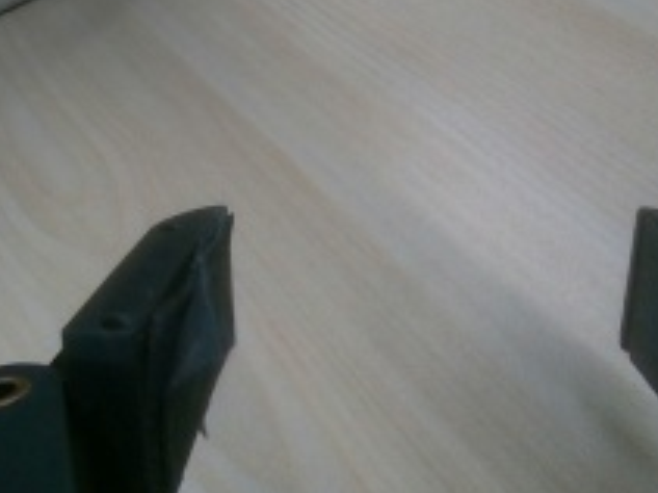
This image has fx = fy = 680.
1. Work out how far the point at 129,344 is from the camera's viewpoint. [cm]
6.8 cm
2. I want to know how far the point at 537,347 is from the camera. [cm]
13.5 cm
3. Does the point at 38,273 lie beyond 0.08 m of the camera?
yep
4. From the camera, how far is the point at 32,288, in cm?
17.9 cm
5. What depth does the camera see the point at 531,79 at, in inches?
6.3 in
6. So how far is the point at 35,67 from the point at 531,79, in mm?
153 mm
